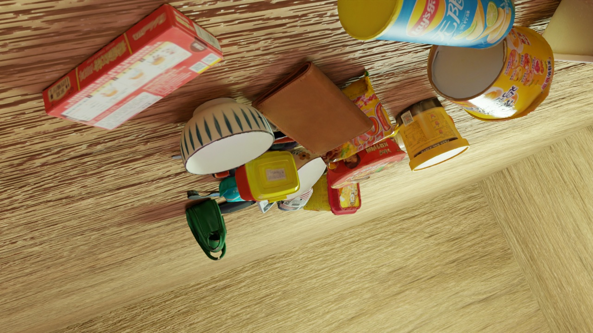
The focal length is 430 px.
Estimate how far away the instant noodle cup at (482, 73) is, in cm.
57.1
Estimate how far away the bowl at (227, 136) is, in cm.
53.2
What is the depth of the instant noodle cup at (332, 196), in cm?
107.9
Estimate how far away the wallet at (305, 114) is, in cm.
56.1
